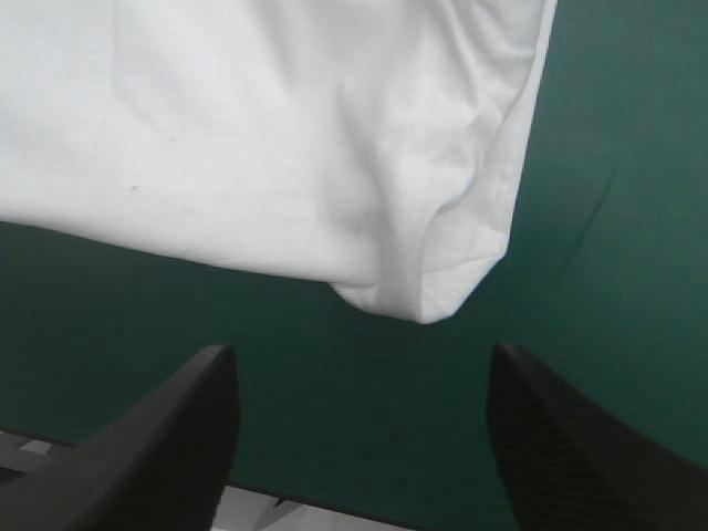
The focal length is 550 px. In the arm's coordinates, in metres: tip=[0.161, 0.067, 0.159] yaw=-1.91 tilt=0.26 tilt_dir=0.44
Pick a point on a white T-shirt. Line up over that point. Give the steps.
White T-shirt: at (330, 141)
Where the gripper would land: (387, 312)
Error right in the picture ≈ -0.025 m
Error up in the picture ≈ 0.053 m
Picture right, in the arm's axes = (cos(yaw), sin(yaw)) = (cos(-1.91), sin(-1.91)) = (-0.333, -0.943)
Picture up, in the arm's axes = (-sin(yaw), cos(yaw)) = (0.943, -0.333)
Move = error right · picture right + error up · picture up = -0.025 · (-0.333, -0.943) + 0.053 · (0.943, -0.333) = (0.058, 0.006) m
New position = tip + move = (0.161, 0.067) + (0.058, 0.006) = (0.219, 0.073) m
Length of the move = √(0.058² + 0.006²) = 0.058 m
Lined up before moving (within 0.02 m)? 0.058 ≥ 0.02, so no
